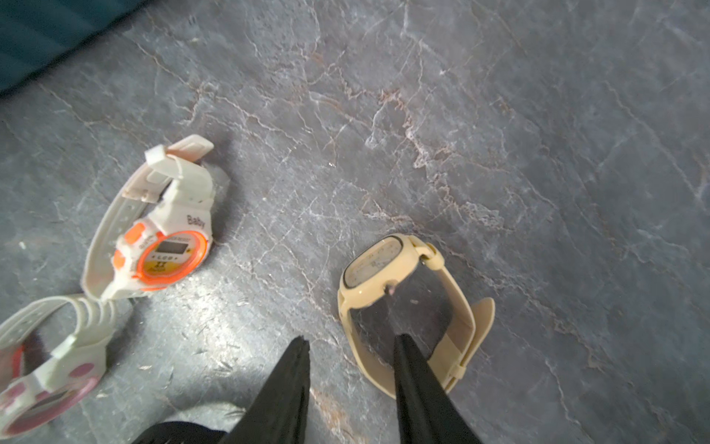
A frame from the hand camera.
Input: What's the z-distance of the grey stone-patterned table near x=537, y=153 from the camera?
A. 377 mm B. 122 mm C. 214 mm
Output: B
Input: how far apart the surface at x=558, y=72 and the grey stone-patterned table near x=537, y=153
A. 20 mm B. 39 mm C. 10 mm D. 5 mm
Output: B
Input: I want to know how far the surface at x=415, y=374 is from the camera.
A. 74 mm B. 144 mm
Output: A
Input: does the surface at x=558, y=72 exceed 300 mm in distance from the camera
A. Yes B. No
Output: B
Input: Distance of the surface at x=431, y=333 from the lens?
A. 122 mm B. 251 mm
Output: A
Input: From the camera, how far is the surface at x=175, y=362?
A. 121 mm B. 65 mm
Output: A
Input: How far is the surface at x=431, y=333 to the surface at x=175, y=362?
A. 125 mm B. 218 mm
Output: A
